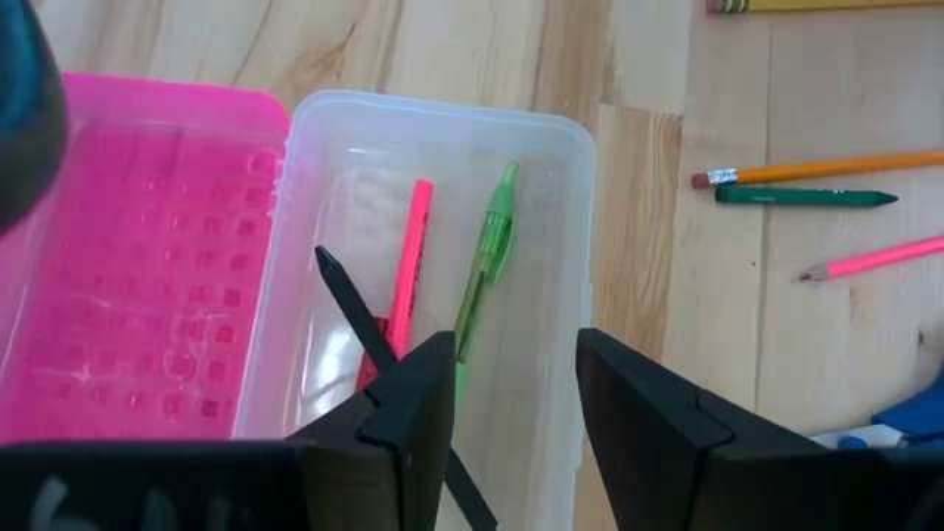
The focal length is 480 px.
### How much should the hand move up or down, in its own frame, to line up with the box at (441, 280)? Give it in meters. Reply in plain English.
For the arm to point straight at the box at (441, 280), its up/down shift in the gripper's own frame is 0.026 meters down.

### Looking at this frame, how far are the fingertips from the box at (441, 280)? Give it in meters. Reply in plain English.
The gap from the gripper tips to the box at (441, 280) is around 0.119 meters.

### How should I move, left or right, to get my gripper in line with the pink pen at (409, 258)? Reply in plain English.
Relative to my fingers, the pink pen at (409, 258) is on my left.

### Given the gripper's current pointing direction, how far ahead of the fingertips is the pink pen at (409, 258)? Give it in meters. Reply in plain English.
The axial distance from the jaws to the pink pen at (409, 258) is 0.111 meters.

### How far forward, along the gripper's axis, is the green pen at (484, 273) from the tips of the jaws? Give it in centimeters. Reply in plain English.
The green pen at (484, 273) lies ahead of the gripper tips, along the gripper axis, by 11.1 centimeters.

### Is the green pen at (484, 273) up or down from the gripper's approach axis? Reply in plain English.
To aim directly at the green pen at (484, 273), the end effector must shift, in its own frame, down.

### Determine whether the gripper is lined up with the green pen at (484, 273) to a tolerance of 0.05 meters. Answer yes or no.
yes

